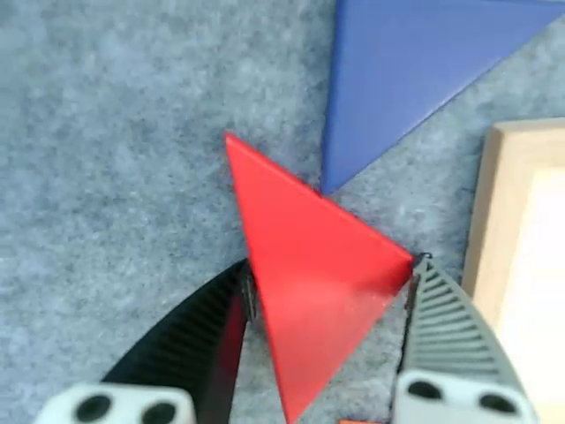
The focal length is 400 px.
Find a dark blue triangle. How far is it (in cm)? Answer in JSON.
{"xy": [407, 55], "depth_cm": 8.4}
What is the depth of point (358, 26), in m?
0.081
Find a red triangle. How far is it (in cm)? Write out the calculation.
Pixel: (328, 273)
Edges: (256, 279), (399, 247)
Span in the image = √((399 − 256)² + (279 − 247)²) = 147 px
Actual span ≈ 4.2 cm
Distance = focal length × actual span ÷ span in the image = 400 × 4.2 ÷ 147 = 11.4 cm
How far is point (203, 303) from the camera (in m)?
0.104
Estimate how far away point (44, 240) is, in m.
0.119
